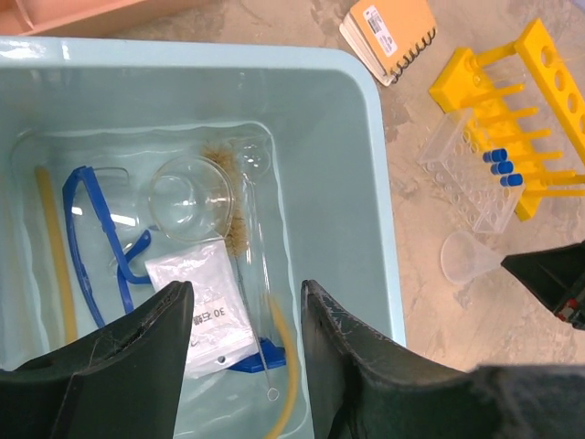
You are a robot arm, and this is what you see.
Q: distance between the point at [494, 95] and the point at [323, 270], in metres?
0.302m.
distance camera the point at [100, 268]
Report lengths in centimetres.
28.0cm.
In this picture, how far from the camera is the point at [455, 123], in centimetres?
45.6cm.
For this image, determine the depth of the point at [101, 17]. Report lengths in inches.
9.9in.
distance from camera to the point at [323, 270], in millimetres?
286mm.
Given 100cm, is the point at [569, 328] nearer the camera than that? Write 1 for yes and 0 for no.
1
